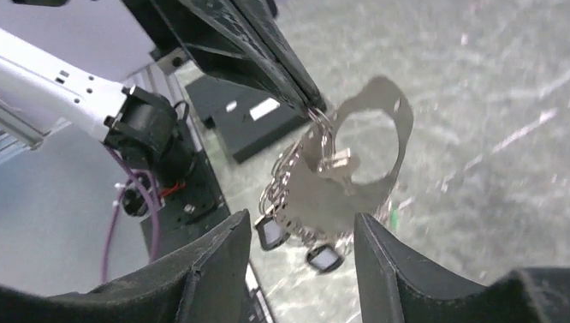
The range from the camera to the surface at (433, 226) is 41.9cm.
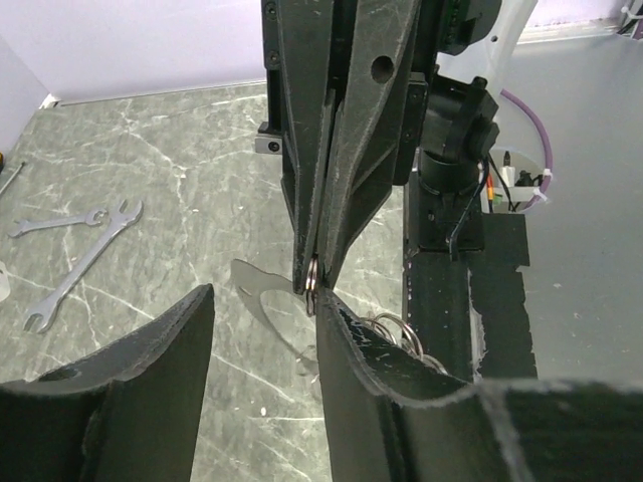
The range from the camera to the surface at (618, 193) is 49.7cm.
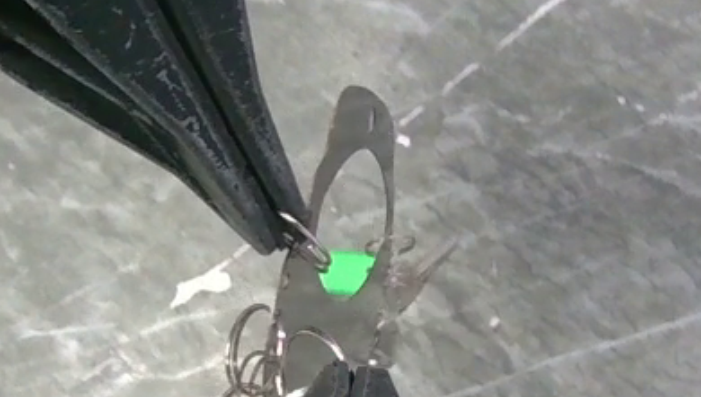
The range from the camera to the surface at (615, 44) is 44.3cm.
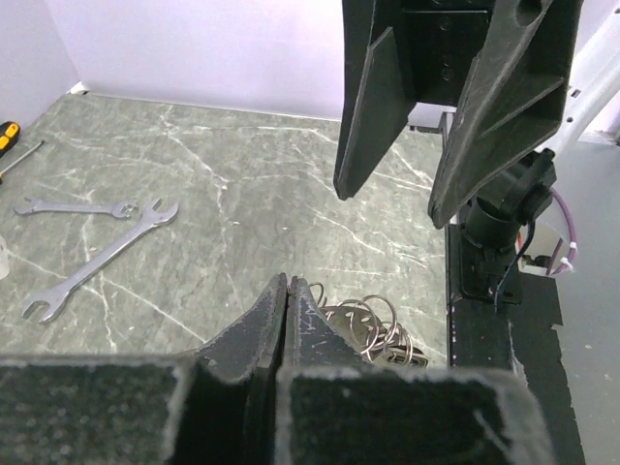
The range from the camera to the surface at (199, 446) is 3.8cm.
